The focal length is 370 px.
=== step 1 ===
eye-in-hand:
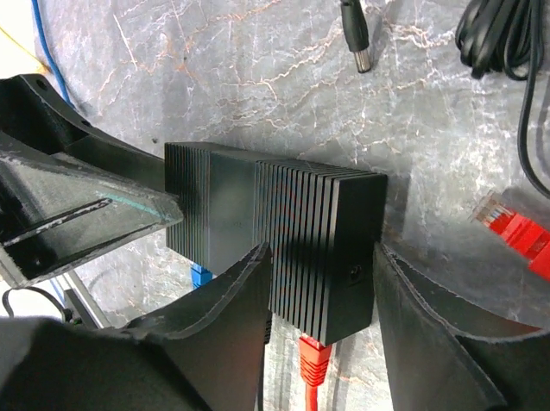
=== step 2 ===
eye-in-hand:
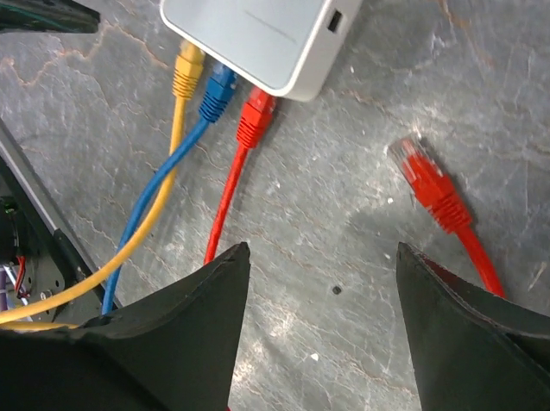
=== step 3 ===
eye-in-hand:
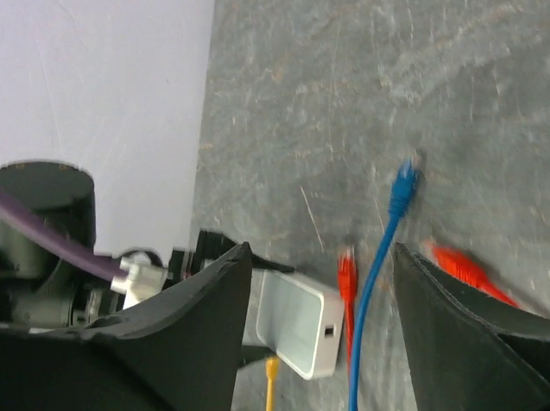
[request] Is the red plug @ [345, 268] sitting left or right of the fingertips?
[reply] right
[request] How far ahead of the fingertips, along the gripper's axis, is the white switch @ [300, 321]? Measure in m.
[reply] 0.040
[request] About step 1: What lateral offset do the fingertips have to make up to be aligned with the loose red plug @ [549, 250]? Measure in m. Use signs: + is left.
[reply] -0.063
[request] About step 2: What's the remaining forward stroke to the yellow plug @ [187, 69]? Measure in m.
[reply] 0.110
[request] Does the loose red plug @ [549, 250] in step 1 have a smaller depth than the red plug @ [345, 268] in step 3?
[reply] yep
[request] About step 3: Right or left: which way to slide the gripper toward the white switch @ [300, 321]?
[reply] left
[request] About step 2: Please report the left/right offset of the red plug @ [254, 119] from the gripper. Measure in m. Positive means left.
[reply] 0.035
